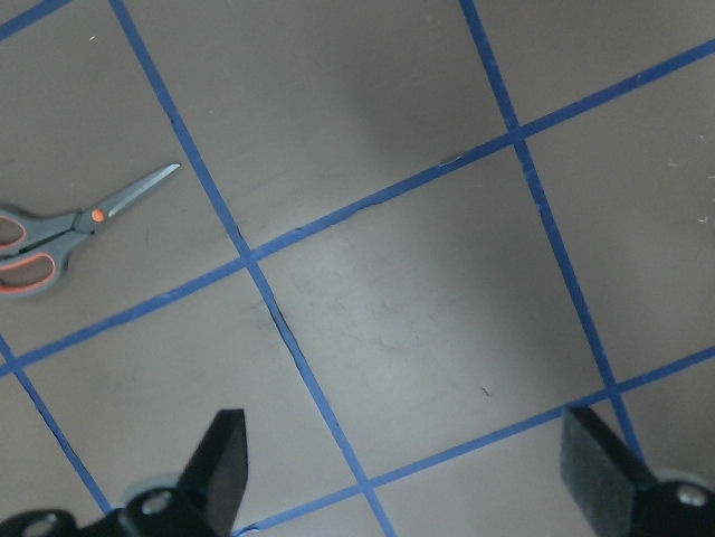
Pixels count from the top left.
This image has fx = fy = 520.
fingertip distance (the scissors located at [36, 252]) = 400 millimeters
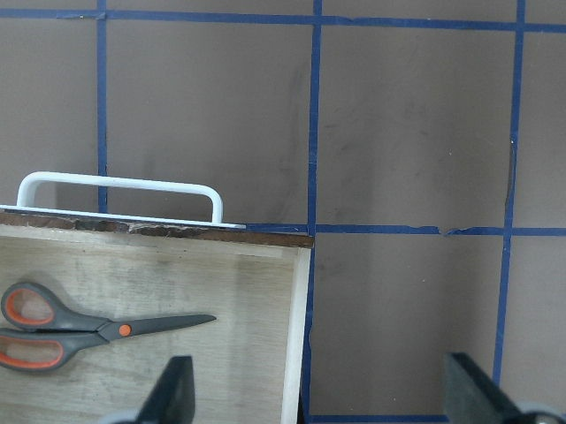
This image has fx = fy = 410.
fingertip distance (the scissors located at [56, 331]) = 299 millimeters
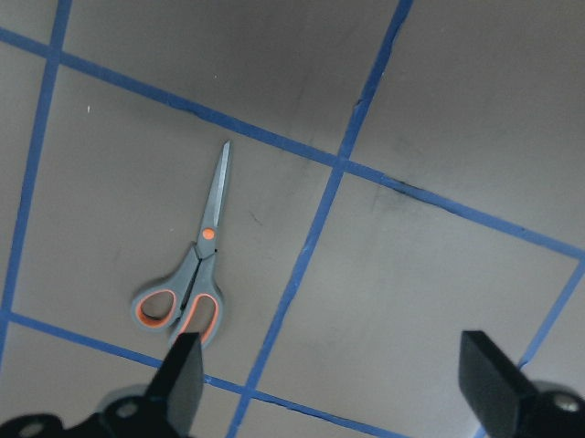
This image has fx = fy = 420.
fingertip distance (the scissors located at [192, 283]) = 238 millimeters
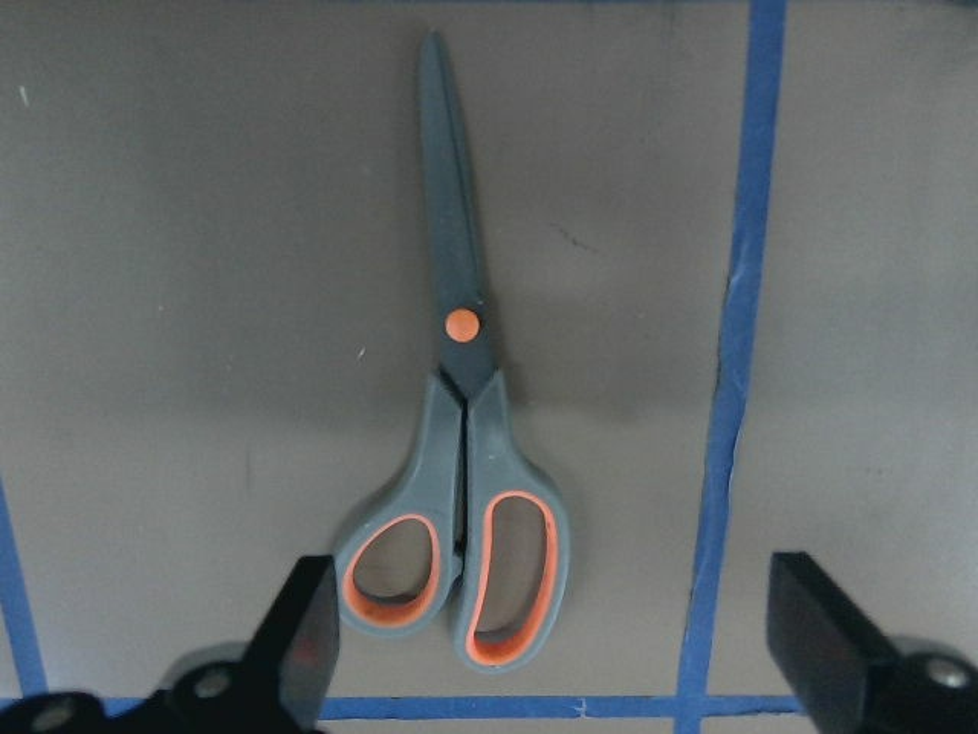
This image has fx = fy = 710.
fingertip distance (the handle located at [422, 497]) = 71 millimeters
